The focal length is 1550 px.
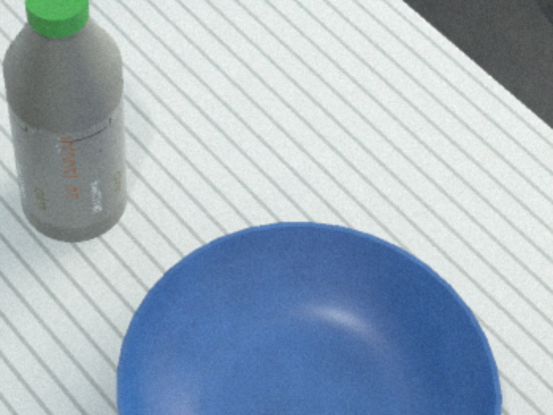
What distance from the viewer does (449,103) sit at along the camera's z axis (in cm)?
90.6

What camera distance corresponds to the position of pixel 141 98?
895 mm

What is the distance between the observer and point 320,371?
0.804 m

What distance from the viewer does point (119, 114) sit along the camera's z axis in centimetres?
77.4

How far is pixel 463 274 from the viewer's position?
84.5 centimetres

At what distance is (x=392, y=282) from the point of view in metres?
0.812

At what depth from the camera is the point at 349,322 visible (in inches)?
32.15
